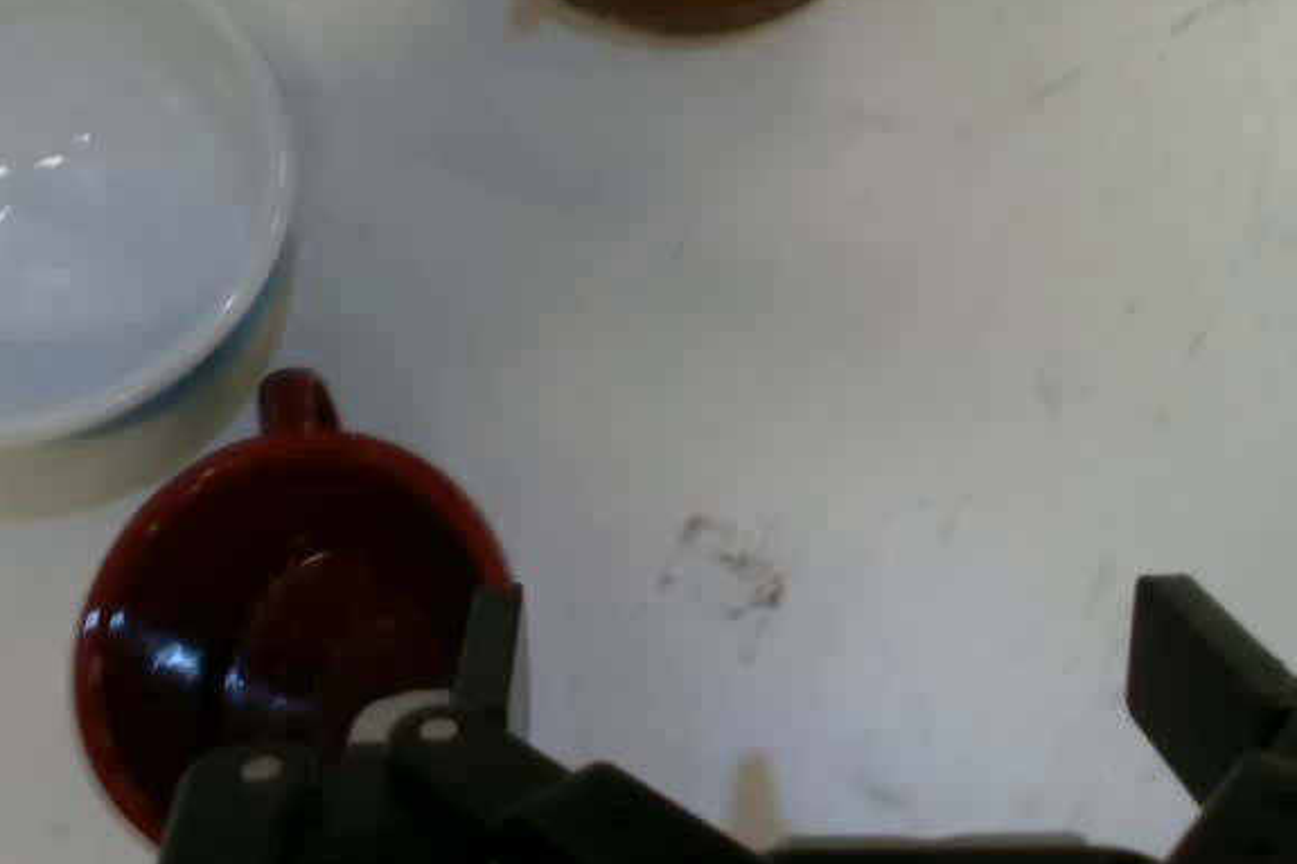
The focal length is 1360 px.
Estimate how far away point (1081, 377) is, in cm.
40.3
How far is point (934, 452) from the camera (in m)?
0.399
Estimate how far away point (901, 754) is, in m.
0.374
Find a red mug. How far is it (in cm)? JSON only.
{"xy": [271, 623], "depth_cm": 39.0}
